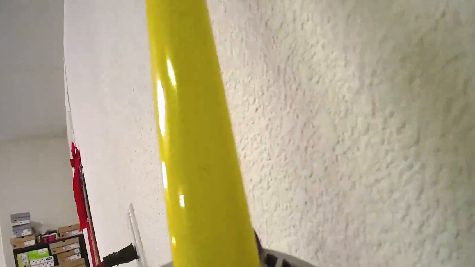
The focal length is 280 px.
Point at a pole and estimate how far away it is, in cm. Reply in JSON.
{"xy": [190, 128], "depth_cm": 7.9}
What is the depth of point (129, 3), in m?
0.352
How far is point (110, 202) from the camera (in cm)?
71.3
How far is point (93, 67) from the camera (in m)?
0.700
